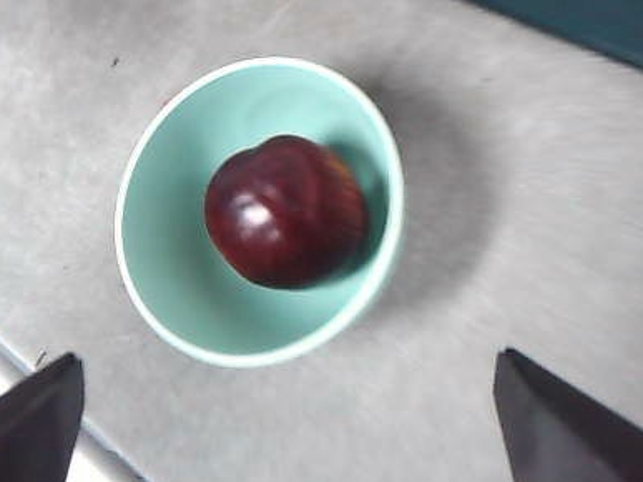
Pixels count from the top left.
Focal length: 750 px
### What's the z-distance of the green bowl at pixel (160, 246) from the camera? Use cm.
about 30.5 cm

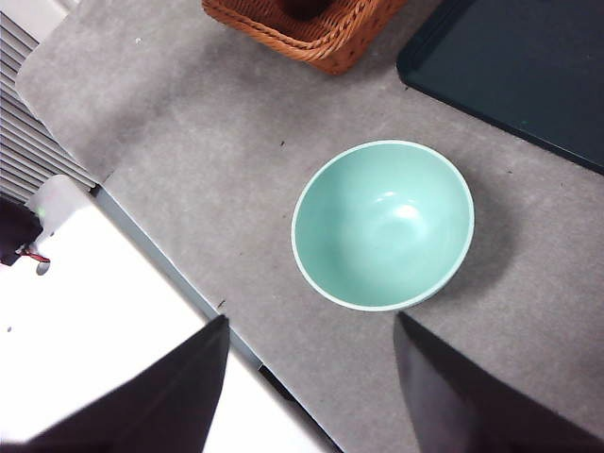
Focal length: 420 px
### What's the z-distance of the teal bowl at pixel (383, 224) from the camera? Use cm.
about 32.6 cm

